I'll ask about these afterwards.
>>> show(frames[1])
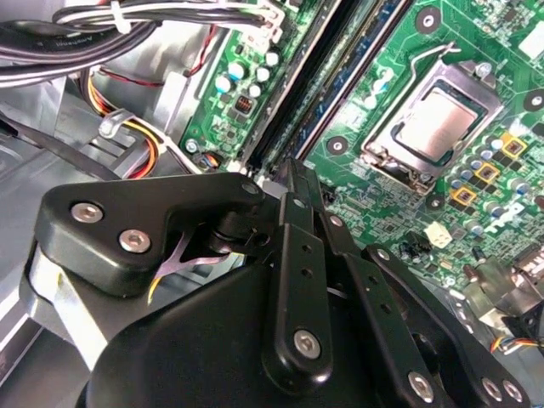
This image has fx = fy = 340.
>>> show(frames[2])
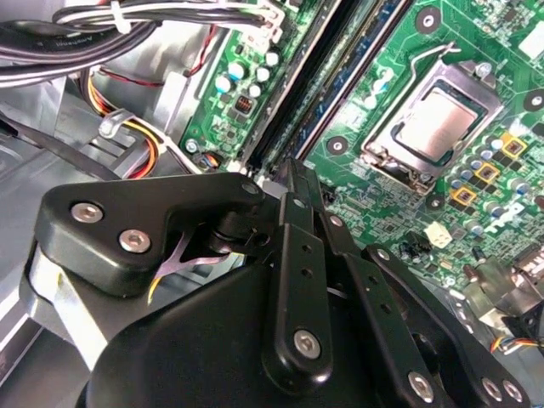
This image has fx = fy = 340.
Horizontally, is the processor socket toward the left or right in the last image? Right
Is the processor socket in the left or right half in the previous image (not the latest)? Right
